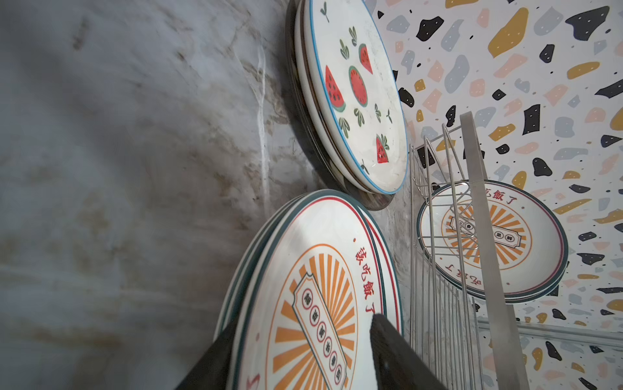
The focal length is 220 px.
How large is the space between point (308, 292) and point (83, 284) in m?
0.111

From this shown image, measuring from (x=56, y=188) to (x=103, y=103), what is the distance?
0.131ft

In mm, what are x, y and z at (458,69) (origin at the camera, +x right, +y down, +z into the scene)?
(296, -250, 428)

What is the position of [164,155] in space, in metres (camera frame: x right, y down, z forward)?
(-0.075, -0.024, 0.114)

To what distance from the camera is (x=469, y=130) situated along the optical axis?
0.297 m

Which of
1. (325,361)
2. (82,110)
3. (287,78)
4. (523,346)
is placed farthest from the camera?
(523,346)

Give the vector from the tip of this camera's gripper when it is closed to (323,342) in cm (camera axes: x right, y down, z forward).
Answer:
(1.2, 3.9, 6.0)

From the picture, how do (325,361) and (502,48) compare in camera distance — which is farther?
(502,48)

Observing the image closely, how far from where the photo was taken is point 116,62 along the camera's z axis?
0.344 ft

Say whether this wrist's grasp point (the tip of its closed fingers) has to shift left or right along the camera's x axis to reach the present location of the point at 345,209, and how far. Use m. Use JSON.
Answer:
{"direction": "right", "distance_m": 0.031}

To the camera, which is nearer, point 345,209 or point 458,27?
point 345,209

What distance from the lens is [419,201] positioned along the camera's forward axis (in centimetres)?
45.4

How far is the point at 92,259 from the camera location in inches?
3.49

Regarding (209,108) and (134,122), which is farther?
(209,108)

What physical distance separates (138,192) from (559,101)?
0.637m

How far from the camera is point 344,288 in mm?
179

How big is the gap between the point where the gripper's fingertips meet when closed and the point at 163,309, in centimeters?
6.9

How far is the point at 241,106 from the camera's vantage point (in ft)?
0.508

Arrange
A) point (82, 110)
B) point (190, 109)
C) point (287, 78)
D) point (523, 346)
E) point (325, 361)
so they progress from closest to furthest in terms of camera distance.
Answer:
point (82, 110) < point (190, 109) < point (325, 361) < point (287, 78) < point (523, 346)

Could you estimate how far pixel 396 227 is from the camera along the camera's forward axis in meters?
0.337

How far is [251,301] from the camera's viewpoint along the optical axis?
100 millimetres

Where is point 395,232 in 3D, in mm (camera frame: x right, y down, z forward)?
(133, 39, 331)

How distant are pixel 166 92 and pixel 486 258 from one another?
29.3 centimetres

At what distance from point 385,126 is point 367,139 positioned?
72 mm

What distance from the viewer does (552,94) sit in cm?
39.4

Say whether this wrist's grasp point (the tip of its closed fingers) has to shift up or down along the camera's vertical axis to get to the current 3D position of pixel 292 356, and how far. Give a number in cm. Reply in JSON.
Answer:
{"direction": "down", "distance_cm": 3.2}

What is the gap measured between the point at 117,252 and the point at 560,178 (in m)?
0.725
